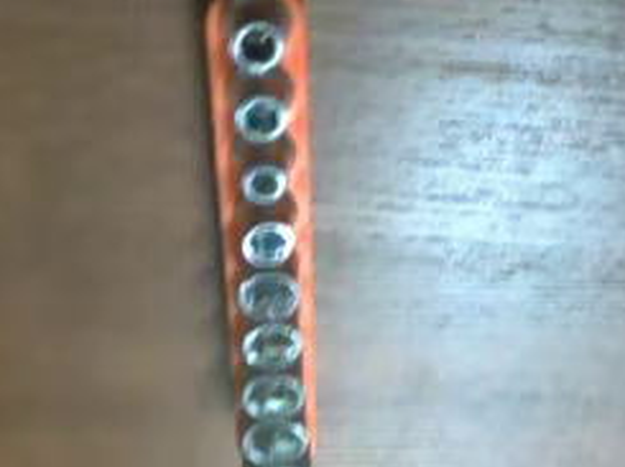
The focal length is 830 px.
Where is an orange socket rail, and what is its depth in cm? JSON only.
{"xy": [256, 14], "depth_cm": 13.3}
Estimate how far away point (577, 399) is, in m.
0.198
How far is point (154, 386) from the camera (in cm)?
19.3
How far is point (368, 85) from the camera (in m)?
0.153
